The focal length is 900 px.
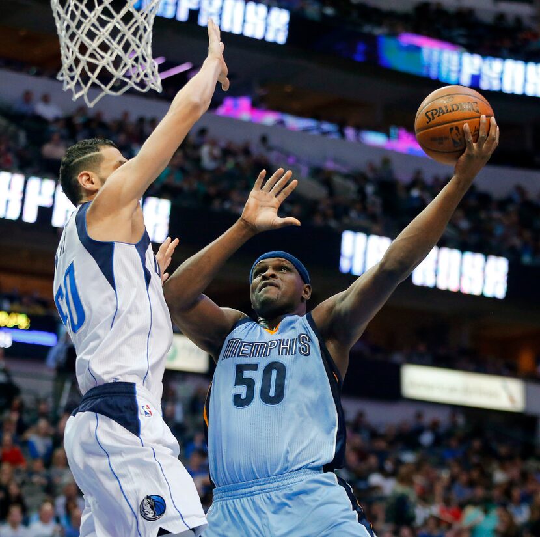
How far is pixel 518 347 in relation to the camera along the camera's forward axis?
95.8 feet

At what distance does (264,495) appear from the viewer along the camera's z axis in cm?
433

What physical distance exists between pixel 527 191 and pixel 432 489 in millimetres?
14698

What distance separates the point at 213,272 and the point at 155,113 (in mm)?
18642

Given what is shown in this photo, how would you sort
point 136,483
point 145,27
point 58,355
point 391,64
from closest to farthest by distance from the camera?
1. point 136,483
2. point 145,27
3. point 58,355
4. point 391,64

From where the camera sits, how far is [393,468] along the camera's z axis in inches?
595

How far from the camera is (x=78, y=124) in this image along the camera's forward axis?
19.4 meters

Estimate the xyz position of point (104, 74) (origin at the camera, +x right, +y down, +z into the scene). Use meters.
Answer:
(-3.96, -4.63, 21.58)

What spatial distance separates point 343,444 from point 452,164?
1670 millimetres

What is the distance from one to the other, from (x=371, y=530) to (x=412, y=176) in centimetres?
2214

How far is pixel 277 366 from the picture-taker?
4.59 m

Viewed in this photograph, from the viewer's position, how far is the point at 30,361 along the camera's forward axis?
17.2 metres

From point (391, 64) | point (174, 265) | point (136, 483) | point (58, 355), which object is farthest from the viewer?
point (391, 64)

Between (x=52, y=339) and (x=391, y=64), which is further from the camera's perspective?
(x=391, y=64)

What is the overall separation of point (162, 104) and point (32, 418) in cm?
1143

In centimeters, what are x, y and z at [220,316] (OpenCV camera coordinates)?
(-27, 26, 498)

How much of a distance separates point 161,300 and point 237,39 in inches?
823

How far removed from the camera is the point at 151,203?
61.4ft

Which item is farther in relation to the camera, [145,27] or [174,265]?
[174,265]

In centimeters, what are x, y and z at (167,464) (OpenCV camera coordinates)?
(-38, 73, 337)

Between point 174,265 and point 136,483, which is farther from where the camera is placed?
point 174,265

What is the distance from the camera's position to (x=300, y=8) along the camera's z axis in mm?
24938

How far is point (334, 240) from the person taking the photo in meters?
21.1
